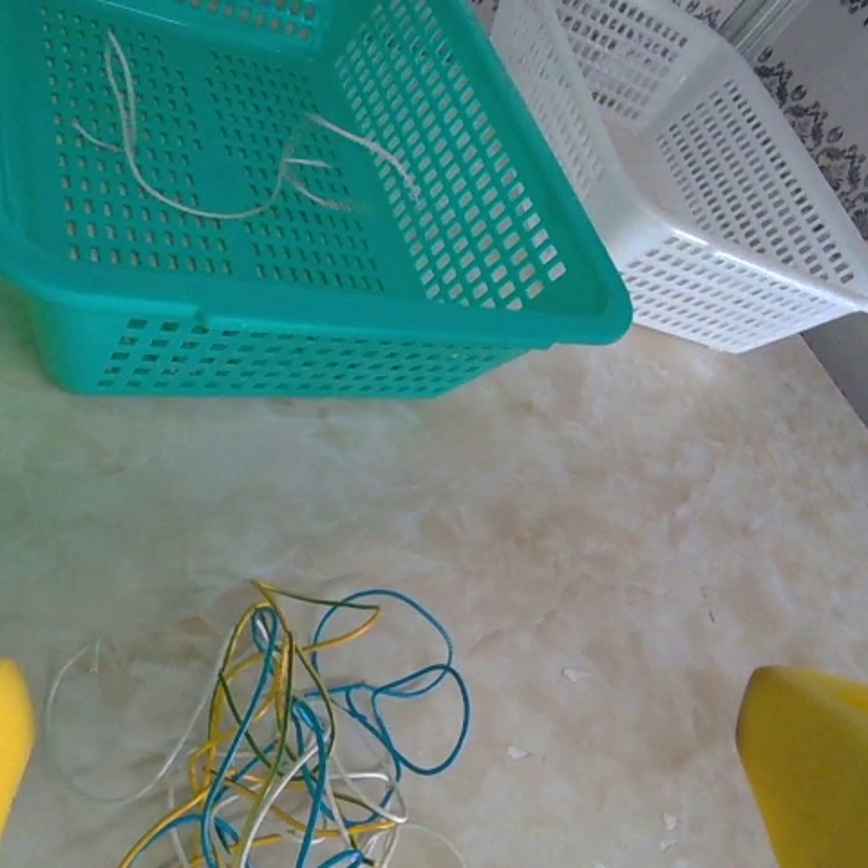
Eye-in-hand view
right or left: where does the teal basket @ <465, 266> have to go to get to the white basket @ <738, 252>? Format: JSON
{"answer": "right"}
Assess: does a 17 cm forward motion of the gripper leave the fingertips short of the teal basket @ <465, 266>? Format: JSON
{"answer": true}
